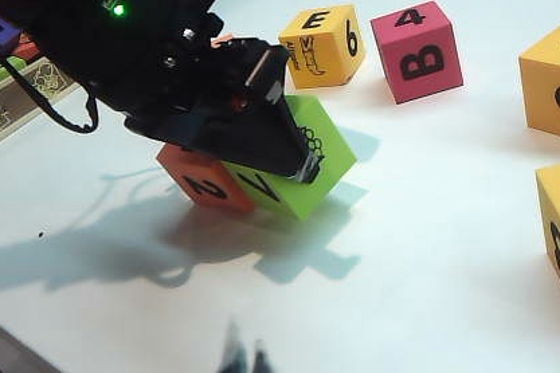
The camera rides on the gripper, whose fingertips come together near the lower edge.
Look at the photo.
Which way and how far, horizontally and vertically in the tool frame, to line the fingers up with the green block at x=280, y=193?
left 0.009 metres and down 0.125 metres

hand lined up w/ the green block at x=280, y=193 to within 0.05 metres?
no

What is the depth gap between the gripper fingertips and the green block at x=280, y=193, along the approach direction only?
0.201 metres

